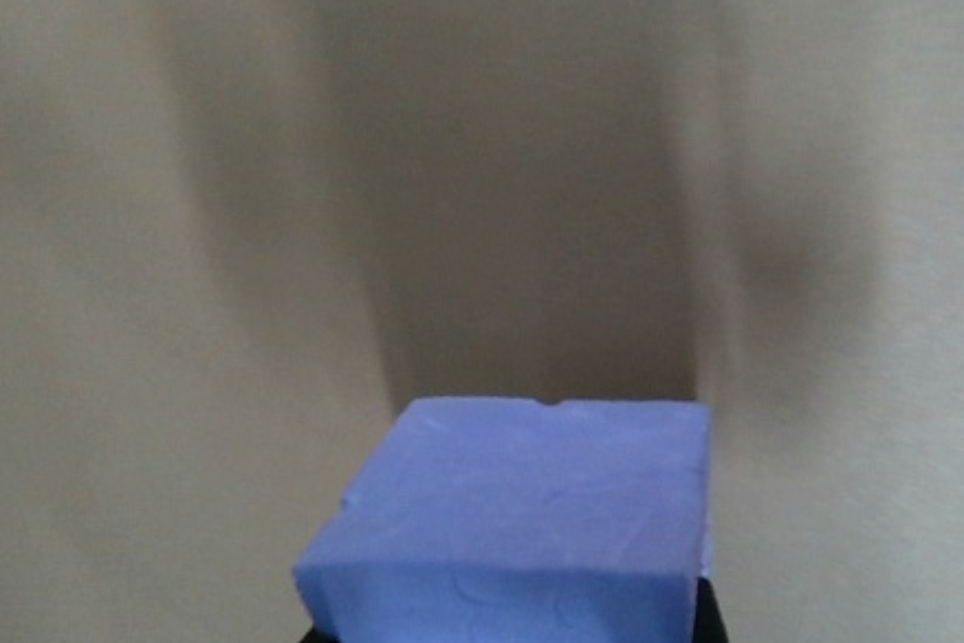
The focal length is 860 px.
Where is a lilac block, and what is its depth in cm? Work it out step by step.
Position in the image: (500, 573)
Edges: (313, 620), (692, 620)
Size in pixels = 692 - 313 = 379 px
Physical size ≈ 5.6 cm
Depth = focal length × physical size / size in pixels = 860 × 5.6 / 379 = 12.7 cm
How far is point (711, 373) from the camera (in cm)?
17.8
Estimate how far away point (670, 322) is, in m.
0.177
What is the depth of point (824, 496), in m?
0.180
